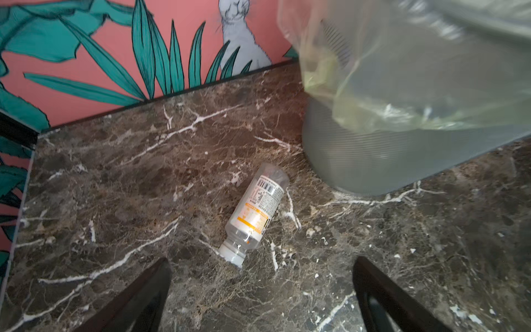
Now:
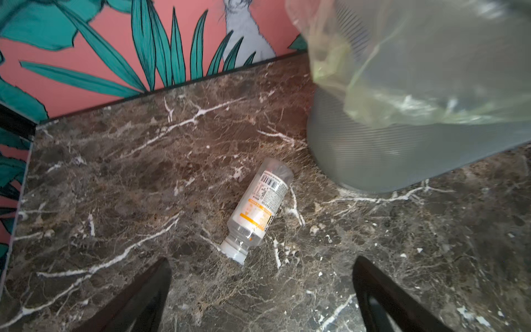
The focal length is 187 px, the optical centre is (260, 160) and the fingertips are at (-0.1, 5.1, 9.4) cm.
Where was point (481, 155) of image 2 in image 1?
[465, 157]
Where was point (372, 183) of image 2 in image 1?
[366, 185]
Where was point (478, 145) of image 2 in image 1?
[459, 149]
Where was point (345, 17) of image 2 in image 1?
[331, 32]
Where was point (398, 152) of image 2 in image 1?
[387, 156]
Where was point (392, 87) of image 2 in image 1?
[375, 97]
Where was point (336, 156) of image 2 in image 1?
[329, 160]
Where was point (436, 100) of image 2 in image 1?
[414, 108]
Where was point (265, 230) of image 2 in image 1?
[262, 233]
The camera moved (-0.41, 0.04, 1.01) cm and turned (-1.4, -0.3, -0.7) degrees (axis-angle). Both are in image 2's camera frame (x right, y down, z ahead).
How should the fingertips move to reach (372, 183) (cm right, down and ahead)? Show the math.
Match in image 1: (366, 185)
Lens distortion: small
Without the rotation = (366, 185) rotated by (1.4, 0.3, 0.7) degrees = (367, 182)
Disparity in x = 367 - 372 = -5 px, too small to triangulate
Depth ≈ 28.0 cm
Right of the camera ≈ 17.0 cm
Down from the camera ≈ 3.2 cm
From the fingertips = (right, down, depth) - fingertips = (17.0, 3.2, 28.0) - (-0.1, 5.1, 9.4) = (17.1, -1.9, 18.6) cm
Between the fingers? no
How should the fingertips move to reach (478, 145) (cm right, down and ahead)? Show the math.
Match in image 1: (459, 149)
Lens distortion: small
Without the rotation = (459, 149) rotated by (1.4, 0.3, 0.7) degrees = (462, 147)
Disparity in x = 462 - 478 = -16 px
Pixels from centre = 462 - 260 = 202 px
Depth = (focal length × move right - pixels from centre × move ahead) / disparity = (187 × (-0.41) - 202 × 1.01) / (-16) = (-76.67 - 204.02) / (-16) = -280.69 / (-16) = 17.5 cm
Right of the camera ≈ 20.6 cm
Down from the camera ≈ -1.3 cm
From the fingertips = (right, down, depth) - fingertips = (20.6, -1.3, 17.5) - (-0.1, 5.1, 9.4) = (20.7, -6.4, 8.1) cm
Between the fingers? no
